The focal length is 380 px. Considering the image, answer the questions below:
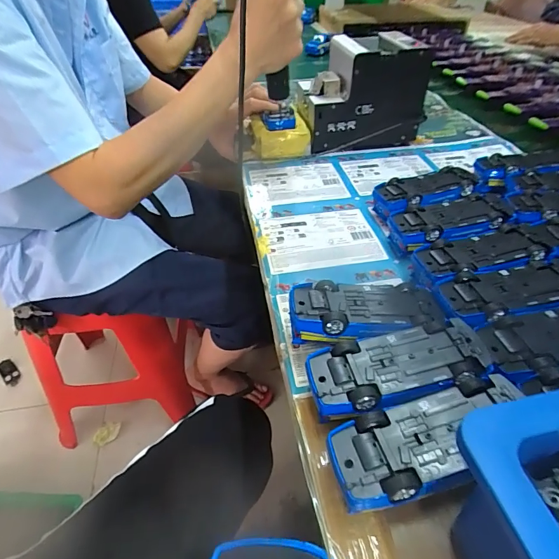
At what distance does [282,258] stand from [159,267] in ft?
1.058

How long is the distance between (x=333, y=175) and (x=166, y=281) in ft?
1.098

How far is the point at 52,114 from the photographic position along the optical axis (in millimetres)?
443

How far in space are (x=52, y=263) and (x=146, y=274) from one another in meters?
0.149

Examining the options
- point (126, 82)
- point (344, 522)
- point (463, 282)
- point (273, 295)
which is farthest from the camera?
point (126, 82)

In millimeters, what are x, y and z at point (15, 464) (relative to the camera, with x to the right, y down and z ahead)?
(-698, 490, 1005)

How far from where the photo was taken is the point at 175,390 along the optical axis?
966 mm

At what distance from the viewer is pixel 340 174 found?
583 mm

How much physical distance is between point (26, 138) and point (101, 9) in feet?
1.383

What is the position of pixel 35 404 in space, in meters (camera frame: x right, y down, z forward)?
(-0.701, 0.360, 1.091)

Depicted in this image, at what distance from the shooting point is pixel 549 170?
0.491 meters

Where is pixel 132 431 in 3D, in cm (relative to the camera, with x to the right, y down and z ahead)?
(-39.9, 41.2, 103.2)

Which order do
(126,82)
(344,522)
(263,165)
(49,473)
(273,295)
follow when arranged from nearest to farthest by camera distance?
(344,522) < (273,295) < (263,165) < (126,82) < (49,473)

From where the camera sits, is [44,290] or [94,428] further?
[94,428]

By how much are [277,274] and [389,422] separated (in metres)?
0.208

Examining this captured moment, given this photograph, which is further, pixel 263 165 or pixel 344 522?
pixel 263 165

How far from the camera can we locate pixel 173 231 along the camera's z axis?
33.38 inches

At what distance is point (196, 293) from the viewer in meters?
0.683

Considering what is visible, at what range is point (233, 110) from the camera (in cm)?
68.9

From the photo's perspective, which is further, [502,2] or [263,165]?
[502,2]

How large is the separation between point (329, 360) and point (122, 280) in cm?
47.9

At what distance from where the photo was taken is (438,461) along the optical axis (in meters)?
0.228

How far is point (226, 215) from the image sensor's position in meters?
0.887
